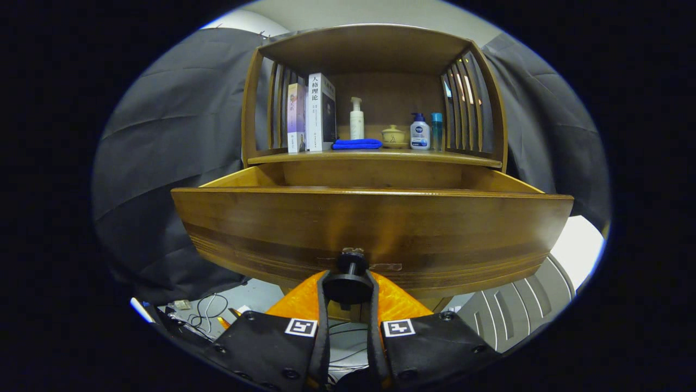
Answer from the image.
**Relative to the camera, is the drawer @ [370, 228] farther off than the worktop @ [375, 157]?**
no

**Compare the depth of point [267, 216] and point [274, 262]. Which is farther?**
Probably point [274, 262].

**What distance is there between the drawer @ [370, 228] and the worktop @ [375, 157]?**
That's roughly 7.8 inches.

